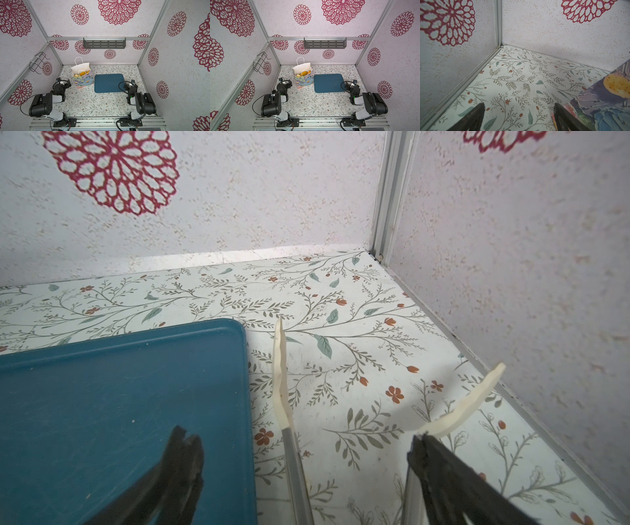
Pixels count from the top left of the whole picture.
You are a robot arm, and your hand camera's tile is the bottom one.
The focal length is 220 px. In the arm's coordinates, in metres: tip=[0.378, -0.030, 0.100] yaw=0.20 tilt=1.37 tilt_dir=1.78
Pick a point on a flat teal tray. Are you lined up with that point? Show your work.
Flat teal tray: pixel (119, 403)
Going straight down, the gripper lands at: (314, 512)
Offset right in the image ≈ -0.177 m
Offset up in the image ≈ 0.073 m
Image right, in the arm's axes = (cos(yaw), sin(yaw)) = (cos(0.20), sin(0.20)) = (0.980, 0.199)
Image up, in the arm's axes = (-sin(yaw), cos(yaw)) = (-0.199, 0.980)
Move = offset right × image right + offset up × image up = -0.177 × (0.980, 0.199) + 0.073 × (-0.199, 0.980) = (-0.188, 0.036) m
New position = tip + move = (0.378, -0.030) + (-0.188, 0.036) = (0.190, 0.006) m
Distance to move = √((-0.188)² + 0.036²) = 0.191 m
Lined up (within 0.02 m)? 0.191 ≥ 0.02, so no
